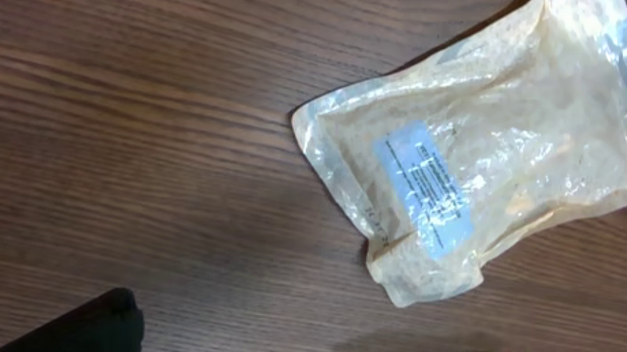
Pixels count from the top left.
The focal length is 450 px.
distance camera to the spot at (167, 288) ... 269 mm.
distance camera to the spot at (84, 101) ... 254 mm.
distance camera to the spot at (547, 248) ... 295 mm.
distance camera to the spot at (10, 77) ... 250 mm.
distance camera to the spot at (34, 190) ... 256 mm.
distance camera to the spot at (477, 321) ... 294 mm.
